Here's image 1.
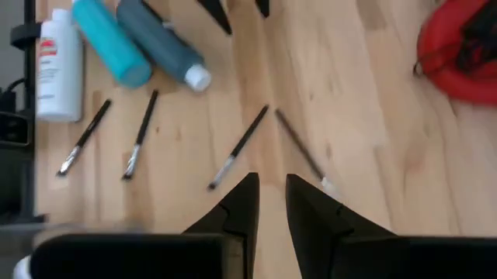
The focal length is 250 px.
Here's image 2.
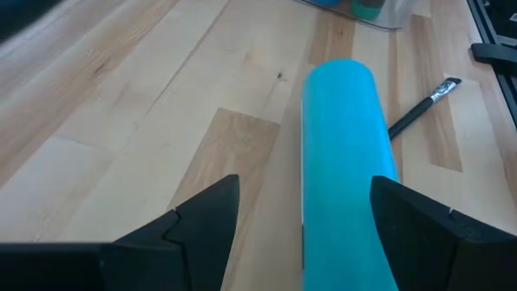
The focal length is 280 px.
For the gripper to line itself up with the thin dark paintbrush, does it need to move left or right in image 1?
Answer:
left
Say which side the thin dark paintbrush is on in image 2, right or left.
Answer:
right
